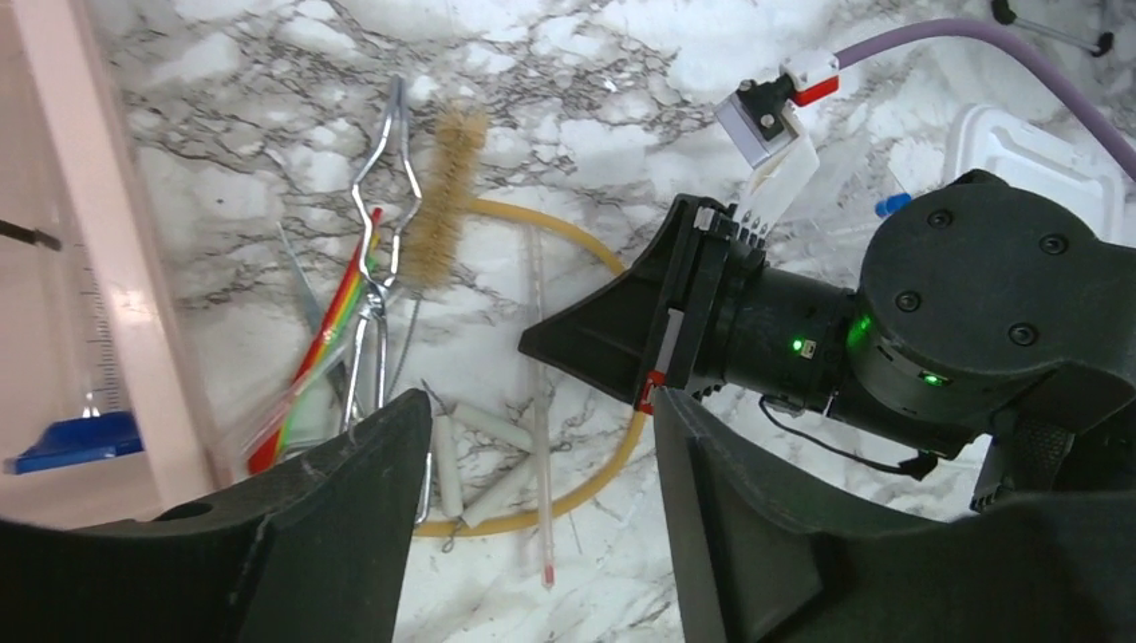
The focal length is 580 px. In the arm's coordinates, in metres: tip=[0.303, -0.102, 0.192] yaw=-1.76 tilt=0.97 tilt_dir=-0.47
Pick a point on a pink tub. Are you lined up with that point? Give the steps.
Pink tub: pixel (107, 268)
Where the gripper would land, going straight down: (435, 376)
Offset right in the picture ≈ -0.102 m
Offset up in the picture ≈ 0.034 m
Picture right, in the arm's axes = (cos(yaw), sin(yaw)) = (cos(-1.76), sin(-1.76)) = (-0.188, -0.982)
Picture up, in the arm's axes = (-sin(yaw), cos(yaw)) = (0.982, -0.188)
Move = offset right · picture right + offset up · picture up = -0.102 · (-0.188, -0.982) + 0.034 · (0.982, -0.188) = (0.053, 0.094) m
Target = tip + move = (0.303, -0.102) + (0.053, 0.094) = (0.356, -0.008) m
Distance to move = √(0.053² + 0.094²) = 0.108 m
Lined up (within 0.02 m)? 0.108 ≥ 0.02, so no
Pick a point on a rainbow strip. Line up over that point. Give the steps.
Rainbow strip: pixel (322, 342)
Where the gripper would land, going straight down: (435, 376)
Offset right in the picture ≈ -0.057 m
Offset up in the picture ≈ 0.019 m
Picture right, in the arm's axes = (cos(yaw), sin(yaw)) = (cos(-1.76), sin(-1.76)) = (-0.188, -0.982)
Picture up, in the arm's axes = (-sin(yaw), cos(yaw)) = (0.982, -0.188)
Move = offset right · picture right + offset up · picture up = -0.057 · (-0.188, -0.982) + 0.019 · (0.982, -0.188) = (0.029, 0.052) m
Target = tip + move = (0.303, -0.102) + (0.029, 0.052) = (0.332, -0.050) m
Distance to move = √(0.029² + 0.052²) = 0.060 m
Already lined up (within 0.02 m)? 0.060 ≥ 0.02, so no
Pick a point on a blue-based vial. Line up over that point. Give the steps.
Blue-based vial: pixel (74, 442)
Where the gripper would land, going straight down: (435, 376)
Offset right in the picture ≈ -0.144 m
Offset up in the picture ≈ -0.021 m
Picture right, in the arm's axes = (cos(yaw), sin(yaw)) = (cos(-1.76), sin(-1.76)) = (-0.188, -0.982)
Picture up, in the arm's axes = (-sin(yaw), cos(yaw)) = (0.982, -0.188)
Move = offset right · picture right + offset up · picture up = -0.144 · (-0.188, -0.982) + (-0.021) · (0.982, -0.188) = (0.006, 0.145) m
Target = tip + move = (0.303, -0.102) + (0.006, 0.145) = (0.309, 0.043) m
Distance to move = √(0.006² + 0.145²) = 0.145 m
Already lined up (within 0.02 m)? 0.145 ≥ 0.02, so no
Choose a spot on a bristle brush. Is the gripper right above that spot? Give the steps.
Bristle brush: pixel (442, 201)
Where the gripper would land, going straight down: (435, 376)
Offset right in the picture ≈ -0.002 m
Offset up in the picture ≈ 0.088 m
Picture right, in the arm's axes = (cos(yaw), sin(yaw)) = (cos(-1.76), sin(-1.76)) = (-0.188, -0.982)
Picture up, in the arm's axes = (-sin(yaw), cos(yaw)) = (0.982, -0.188)
Move = offset right · picture right + offset up · picture up = -0.002 · (-0.188, -0.982) + 0.088 · (0.982, -0.188) = (0.087, -0.015) m
Target = tip + move = (0.303, -0.102) + (0.087, -0.015) = (0.390, -0.117) m
Distance to move = √(0.087² + (-0.015)²) = 0.088 m
Lined up (within 0.02 m)? 0.088 ≥ 0.02, so no
